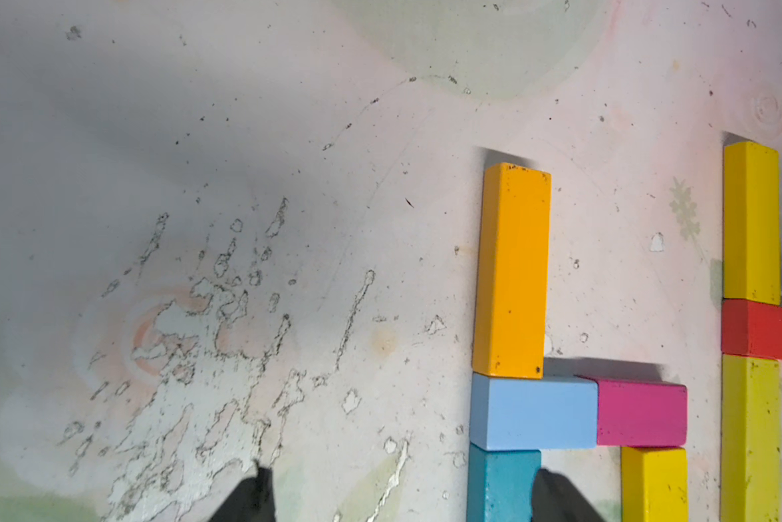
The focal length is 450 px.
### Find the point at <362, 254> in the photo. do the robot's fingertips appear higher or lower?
Lower

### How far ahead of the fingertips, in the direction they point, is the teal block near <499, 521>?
5.3 centimetres

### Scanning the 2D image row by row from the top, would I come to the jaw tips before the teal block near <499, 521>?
Yes

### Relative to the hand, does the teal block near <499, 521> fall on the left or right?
Right

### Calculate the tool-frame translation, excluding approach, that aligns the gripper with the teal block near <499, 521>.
4.0 centimetres to the right, then 10.5 centimetres down

